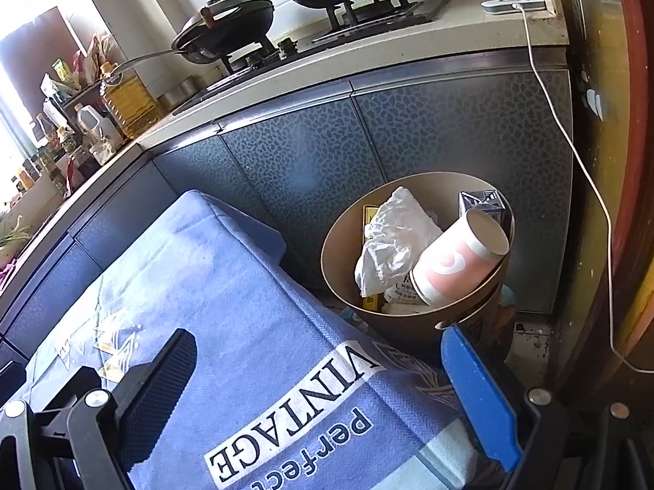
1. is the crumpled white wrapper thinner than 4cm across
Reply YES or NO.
NO.
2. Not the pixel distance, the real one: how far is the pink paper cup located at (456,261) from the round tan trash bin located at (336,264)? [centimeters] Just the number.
14.7
